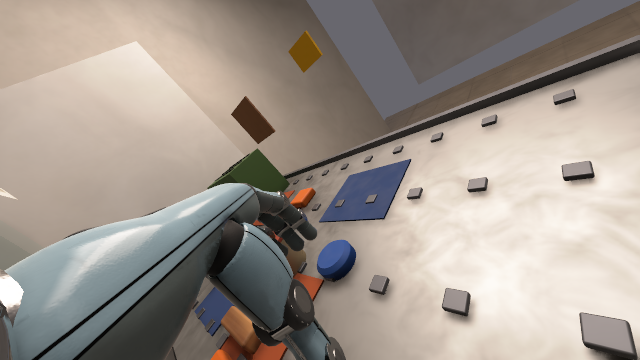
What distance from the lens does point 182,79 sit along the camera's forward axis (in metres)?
1.695

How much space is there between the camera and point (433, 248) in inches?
12.48

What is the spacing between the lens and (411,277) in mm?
305

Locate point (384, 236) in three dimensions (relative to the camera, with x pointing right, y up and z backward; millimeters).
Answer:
(112, -98, -397)

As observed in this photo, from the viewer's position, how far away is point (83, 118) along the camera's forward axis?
1004 millimetres

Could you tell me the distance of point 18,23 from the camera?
1.236m

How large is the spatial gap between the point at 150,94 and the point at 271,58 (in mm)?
1349

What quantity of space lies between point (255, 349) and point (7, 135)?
1.264 metres

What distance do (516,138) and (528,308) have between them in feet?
0.919

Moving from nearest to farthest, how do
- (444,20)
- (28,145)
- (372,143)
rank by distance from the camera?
1. (372,143)
2. (28,145)
3. (444,20)

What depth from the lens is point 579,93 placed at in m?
0.360

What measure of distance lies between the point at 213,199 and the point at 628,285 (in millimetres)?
310

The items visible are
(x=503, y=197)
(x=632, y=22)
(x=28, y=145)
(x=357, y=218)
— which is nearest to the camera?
(x=503, y=197)

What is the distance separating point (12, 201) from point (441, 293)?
4.607 ft

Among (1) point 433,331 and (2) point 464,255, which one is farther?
(2) point 464,255

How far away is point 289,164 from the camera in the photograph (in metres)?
2.139

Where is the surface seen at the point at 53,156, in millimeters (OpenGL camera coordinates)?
(-1082, 95, -929)

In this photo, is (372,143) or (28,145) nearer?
(372,143)

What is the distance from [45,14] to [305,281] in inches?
82.86

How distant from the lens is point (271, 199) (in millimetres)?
177

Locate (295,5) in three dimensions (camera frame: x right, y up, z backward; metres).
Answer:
(-0.274, 1.950, -2.557)

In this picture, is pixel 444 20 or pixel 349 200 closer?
pixel 349 200

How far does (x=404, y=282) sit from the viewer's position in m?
0.306
